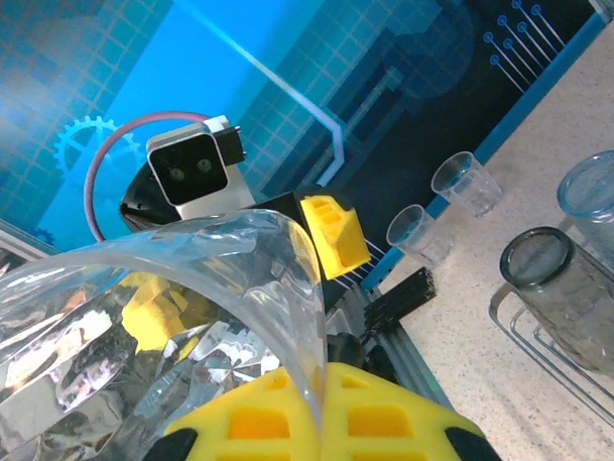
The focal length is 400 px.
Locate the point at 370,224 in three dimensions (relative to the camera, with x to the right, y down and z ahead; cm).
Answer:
(13.5, -1.3, 83.8)

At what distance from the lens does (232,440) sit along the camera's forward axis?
0.199 feet

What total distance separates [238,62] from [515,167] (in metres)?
0.512

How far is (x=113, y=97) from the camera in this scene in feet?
2.259

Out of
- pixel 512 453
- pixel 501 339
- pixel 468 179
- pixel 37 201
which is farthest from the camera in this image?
pixel 37 201

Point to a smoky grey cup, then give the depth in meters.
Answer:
(549, 274), 0.315 meters

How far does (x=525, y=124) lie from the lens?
70.8 centimetres

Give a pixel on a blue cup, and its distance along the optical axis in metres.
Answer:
(600,193), 0.312 metres

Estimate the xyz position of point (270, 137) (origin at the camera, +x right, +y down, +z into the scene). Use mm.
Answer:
(-68, -174, 746)

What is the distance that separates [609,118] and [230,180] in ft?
1.906

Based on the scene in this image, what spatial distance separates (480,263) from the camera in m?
0.604

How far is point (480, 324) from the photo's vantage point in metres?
0.539

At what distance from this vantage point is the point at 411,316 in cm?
66.4

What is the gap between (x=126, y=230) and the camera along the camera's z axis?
0.773 m

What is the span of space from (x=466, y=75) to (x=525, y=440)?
0.631 m

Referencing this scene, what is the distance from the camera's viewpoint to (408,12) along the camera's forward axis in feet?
2.302

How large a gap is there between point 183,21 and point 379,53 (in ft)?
1.126

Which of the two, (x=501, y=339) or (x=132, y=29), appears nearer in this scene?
(x=501, y=339)
